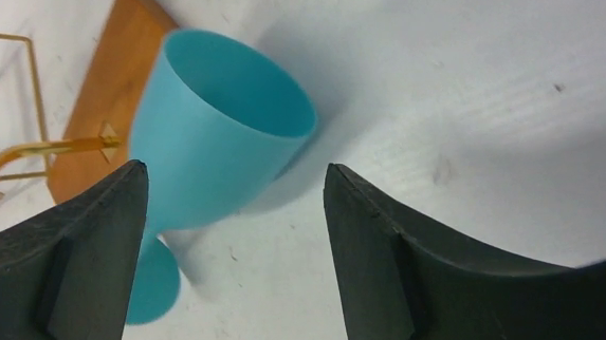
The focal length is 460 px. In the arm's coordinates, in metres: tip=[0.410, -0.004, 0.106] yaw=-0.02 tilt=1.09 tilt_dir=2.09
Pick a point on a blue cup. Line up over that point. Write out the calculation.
Blue cup: at (223, 125)
Spot straight below the gripper: (380, 151)
Gap right in the picture ≈ -0.034 m
Gap up in the picture ≈ 0.013 m
Picture right, in the arm's axes = (cos(yaw), sin(yaw)) = (cos(-0.02), sin(-0.02)) = (1.000, -0.020)
Picture up, in the arm's axes = (-sin(yaw), cos(yaw)) = (0.020, 1.000)
Move = gap right × picture right + gap up × picture up = -0.034 × (1.000, -0.020) + 0.013 × (0.020, 1.000) = (-0.034, 0.014) m
New position = tip + move = (0.410, -0.004) + (-0.034, 0.014) = (0.376, 0.010) m
Length of the move = √((-0.034)² + 0.014²) = 0.037 m
Lined up already (within 0.02 m)? 0.037 ≥ 0.02, so no
